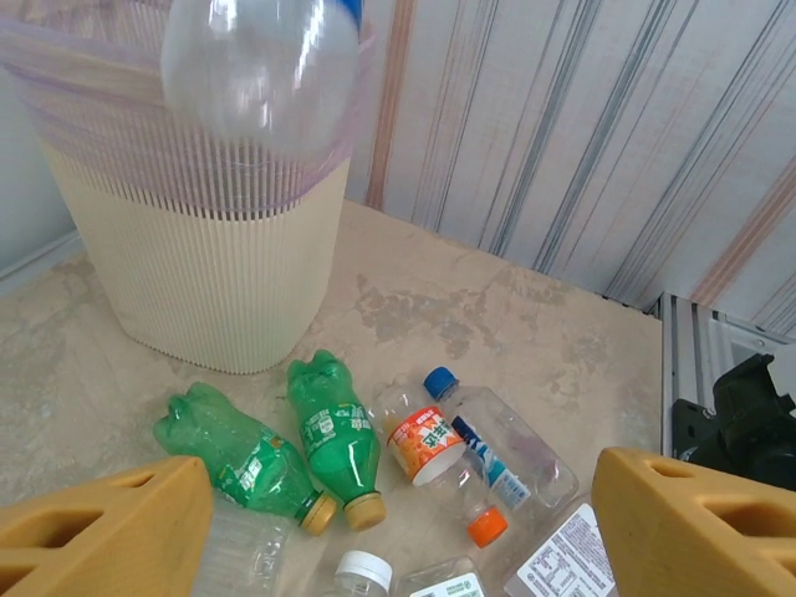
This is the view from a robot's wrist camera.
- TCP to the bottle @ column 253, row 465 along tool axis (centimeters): 21
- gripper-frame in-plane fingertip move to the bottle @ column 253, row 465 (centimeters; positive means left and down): [11, 21]
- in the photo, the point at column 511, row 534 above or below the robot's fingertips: below
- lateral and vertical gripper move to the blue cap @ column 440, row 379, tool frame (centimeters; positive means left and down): [-4, 21]
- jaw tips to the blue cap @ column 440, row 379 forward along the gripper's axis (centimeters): 33
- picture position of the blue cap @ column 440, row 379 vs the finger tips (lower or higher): higher
